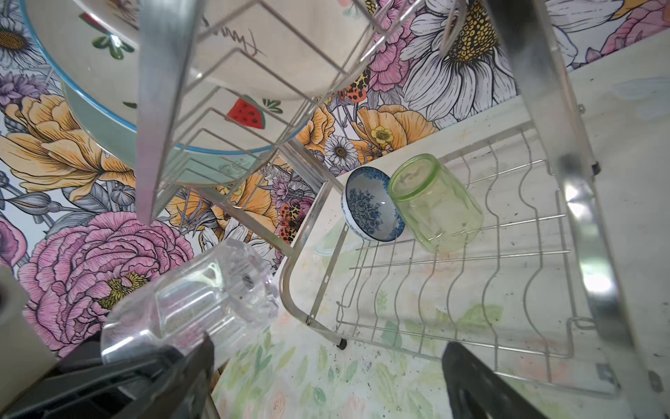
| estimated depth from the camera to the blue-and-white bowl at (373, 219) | 0.412 m |
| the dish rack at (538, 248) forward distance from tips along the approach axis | 0.161 m |
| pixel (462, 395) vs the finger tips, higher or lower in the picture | lower |
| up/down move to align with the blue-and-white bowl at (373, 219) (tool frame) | 0.095 m down |
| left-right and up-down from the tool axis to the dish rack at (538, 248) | 0.241 m to the right, then 0.056 m down |
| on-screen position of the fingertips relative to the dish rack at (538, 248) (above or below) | below |
